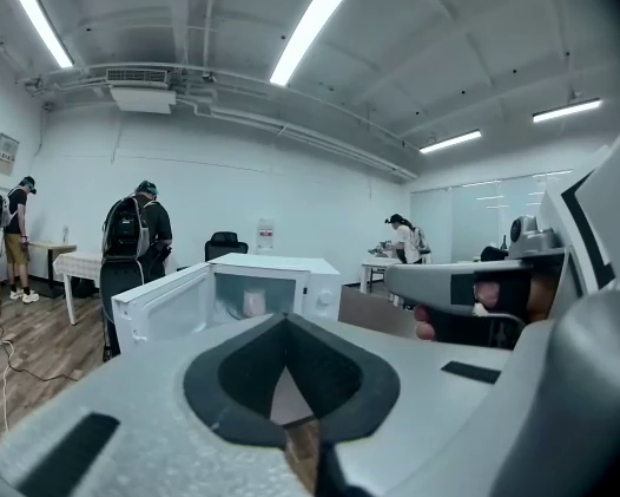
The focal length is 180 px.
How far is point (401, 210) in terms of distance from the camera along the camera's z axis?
4684 millimetres

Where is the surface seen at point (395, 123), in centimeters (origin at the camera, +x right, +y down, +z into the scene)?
(207.8, -279.4, 339.7)

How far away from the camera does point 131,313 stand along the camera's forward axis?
0.651 ft

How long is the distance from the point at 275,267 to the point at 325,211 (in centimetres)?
293.9

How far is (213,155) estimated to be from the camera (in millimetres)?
2285

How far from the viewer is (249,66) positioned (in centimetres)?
170.9

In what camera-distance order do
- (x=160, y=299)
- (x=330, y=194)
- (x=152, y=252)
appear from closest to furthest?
(x=160, y=299), (x=152, y=252), (x=330, y=194)

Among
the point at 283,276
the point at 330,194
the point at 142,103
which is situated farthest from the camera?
the point at 330,194

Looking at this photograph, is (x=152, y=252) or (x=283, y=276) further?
(x=152, y=252)

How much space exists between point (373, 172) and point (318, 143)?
1.878 metres

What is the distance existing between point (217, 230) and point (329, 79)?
10.344 ft

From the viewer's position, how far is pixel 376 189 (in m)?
4.129

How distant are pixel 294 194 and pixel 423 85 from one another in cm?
314.4

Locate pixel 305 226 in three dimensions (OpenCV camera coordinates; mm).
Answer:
(-70, -403, 3192)

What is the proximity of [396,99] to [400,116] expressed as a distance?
1.828ft

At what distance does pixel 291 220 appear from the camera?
9.985 feet

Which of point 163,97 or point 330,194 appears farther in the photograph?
point 330,194

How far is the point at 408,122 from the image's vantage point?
330.1 cm

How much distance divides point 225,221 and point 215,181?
656 mm

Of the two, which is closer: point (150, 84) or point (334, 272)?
point (334, 272)

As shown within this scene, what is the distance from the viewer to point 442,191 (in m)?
3.924

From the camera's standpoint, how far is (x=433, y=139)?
12.115ft

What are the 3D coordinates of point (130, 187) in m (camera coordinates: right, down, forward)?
(-2.580, -0.828, 1.699)
